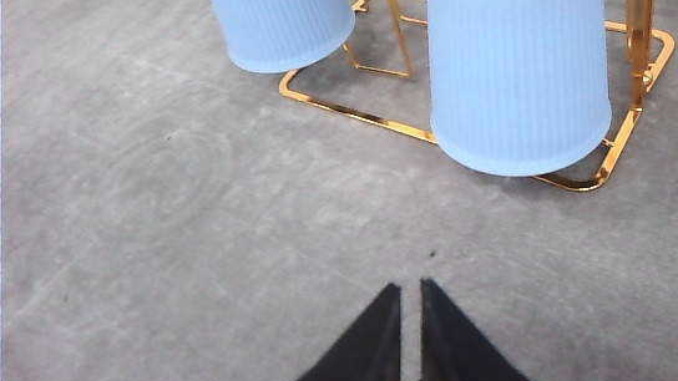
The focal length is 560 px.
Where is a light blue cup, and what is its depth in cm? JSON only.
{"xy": [521, 108], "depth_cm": 22.4}
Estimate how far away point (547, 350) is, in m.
0.231
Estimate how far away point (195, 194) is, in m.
0.341
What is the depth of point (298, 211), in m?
0.313
